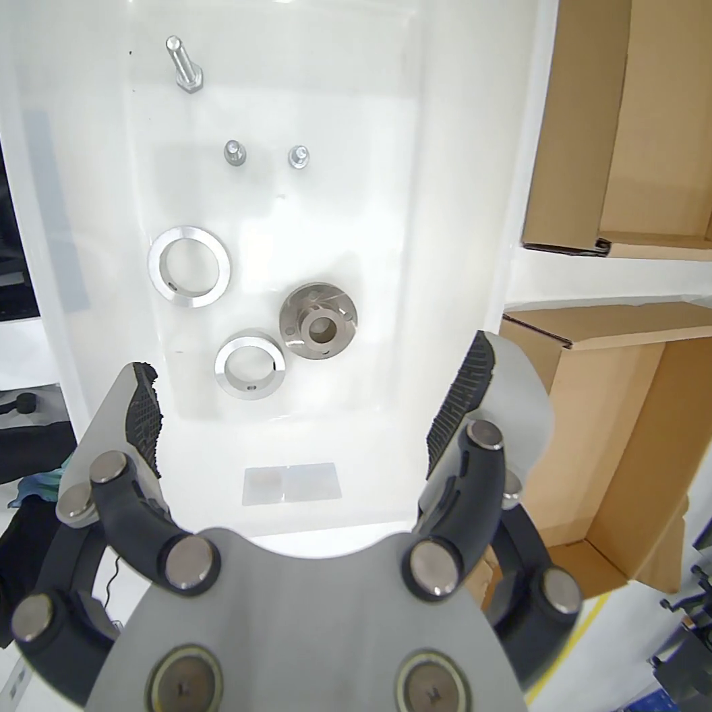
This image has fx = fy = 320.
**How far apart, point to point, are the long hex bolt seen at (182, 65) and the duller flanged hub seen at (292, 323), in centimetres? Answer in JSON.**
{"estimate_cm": 15.4}

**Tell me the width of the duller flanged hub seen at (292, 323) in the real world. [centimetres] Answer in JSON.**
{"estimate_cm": 5.5}

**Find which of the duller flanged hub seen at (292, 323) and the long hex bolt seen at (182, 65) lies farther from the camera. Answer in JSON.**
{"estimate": "duller flanged hub"}

